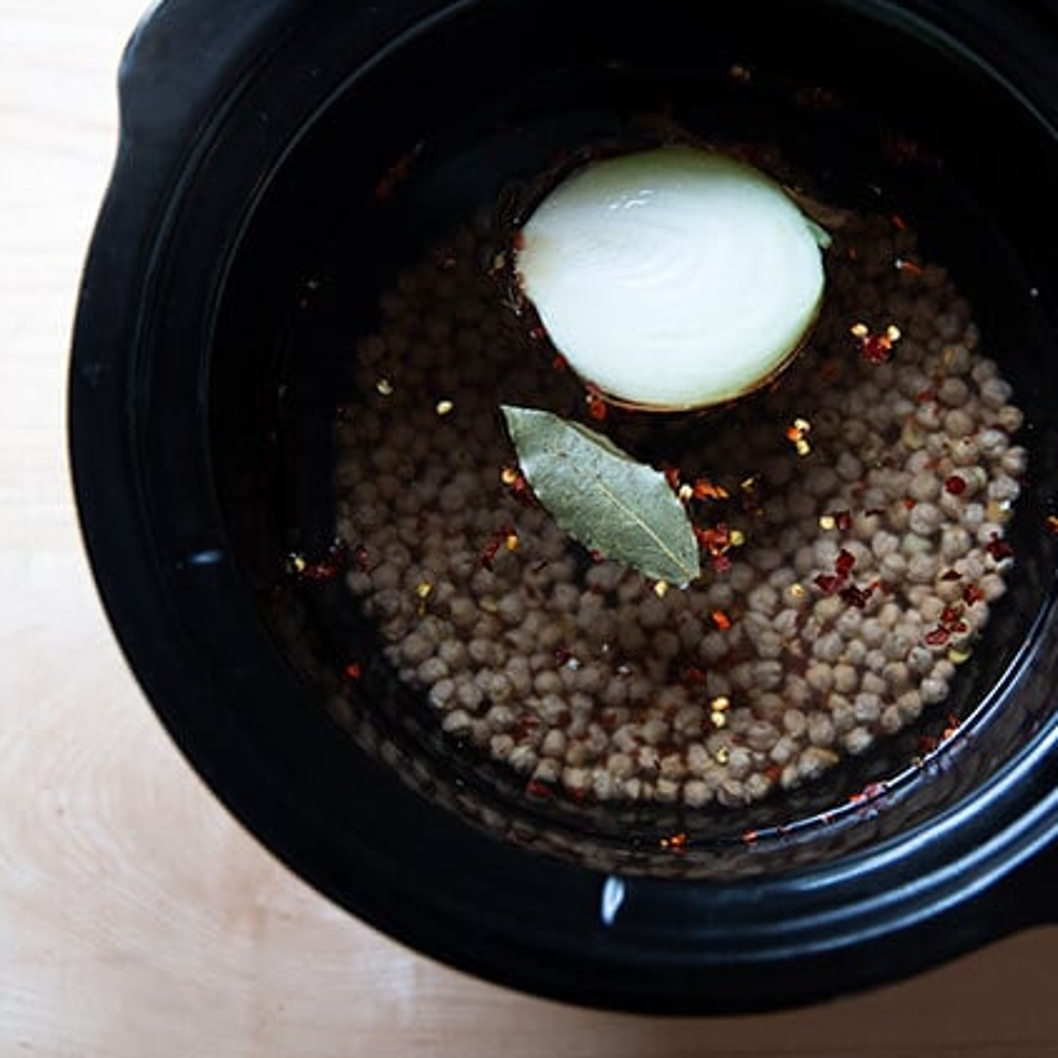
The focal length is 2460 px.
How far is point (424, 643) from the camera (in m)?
0.628
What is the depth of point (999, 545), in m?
0.640
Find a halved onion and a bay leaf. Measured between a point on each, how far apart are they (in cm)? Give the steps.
Halved onion: pixel (673, 277), depth ≈ 62.8 cm
Bay leaf: pixel (605, 495), depth ≈ 61.4 cm
Gap across the image ≈ 5.8 cm
Depth gap = 62.8 - 61.4 = 1.4 cm
Total distance = √(gap across the image² + depth gap²) = √(5.8² + 1.4²) = 6.0 cm
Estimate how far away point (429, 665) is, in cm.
62.7
